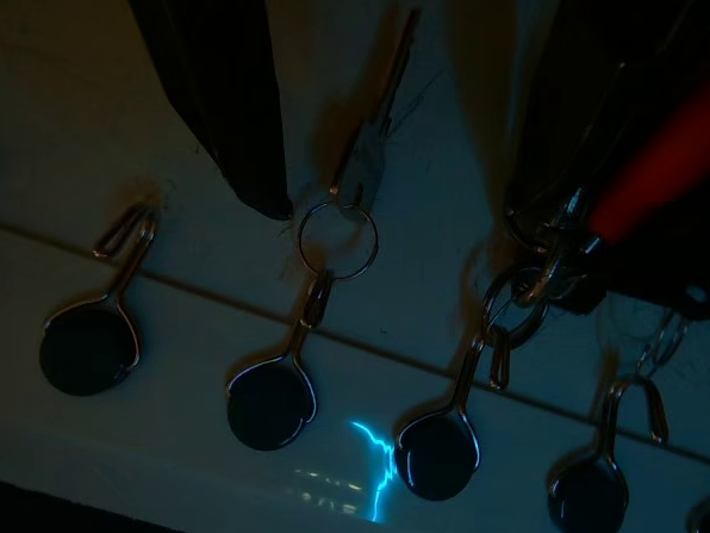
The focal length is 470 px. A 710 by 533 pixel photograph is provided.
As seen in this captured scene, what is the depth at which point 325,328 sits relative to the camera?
10.9cm

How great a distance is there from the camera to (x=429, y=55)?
107 mm

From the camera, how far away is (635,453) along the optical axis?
0.383 ft

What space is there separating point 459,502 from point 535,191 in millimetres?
75

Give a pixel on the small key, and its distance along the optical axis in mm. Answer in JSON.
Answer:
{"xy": [366, 149], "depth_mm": 102}

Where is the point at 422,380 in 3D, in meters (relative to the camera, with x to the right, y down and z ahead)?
(0.016, 0.027, 0.111)

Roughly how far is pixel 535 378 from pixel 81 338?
0.104m

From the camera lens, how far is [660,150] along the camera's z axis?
0.212 ft

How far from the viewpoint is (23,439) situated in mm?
105

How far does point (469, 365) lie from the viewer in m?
0.111

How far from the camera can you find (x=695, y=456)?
0.387 feet

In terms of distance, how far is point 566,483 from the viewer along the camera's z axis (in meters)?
0.112

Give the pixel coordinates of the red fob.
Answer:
(667, 152)

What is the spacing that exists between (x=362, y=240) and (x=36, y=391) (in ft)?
0.262

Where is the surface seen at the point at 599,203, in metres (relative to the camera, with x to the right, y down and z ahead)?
(0.047, -0.012, 0.089)

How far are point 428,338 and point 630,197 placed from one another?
5.2 cm
